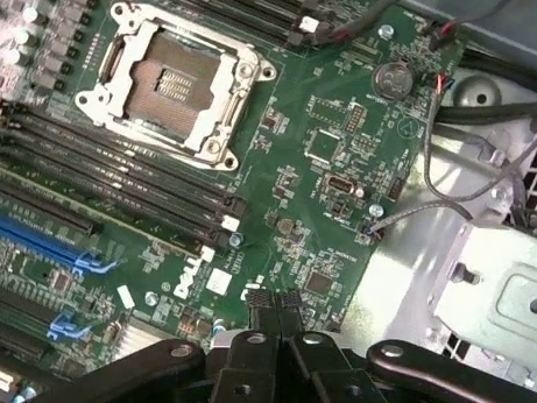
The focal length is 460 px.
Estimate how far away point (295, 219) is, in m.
0.267
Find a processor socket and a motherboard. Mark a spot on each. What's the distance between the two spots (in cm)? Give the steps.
Processor socket: pixel (171, 92), depth ≈ 26.6 cm
Motherboard: pixel (132, 150), depth ≈ 26.8 cm
Offset in the image plane ≈ 4.1 cm
Depth offset = 26.8 − 26.6 = 0.2 cm
Distance = √(offset in the image plane² + depth offset²) = √(4.1² + 0.2²) = 4.1 cm
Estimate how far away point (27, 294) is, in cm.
27.8
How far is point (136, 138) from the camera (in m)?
0.268
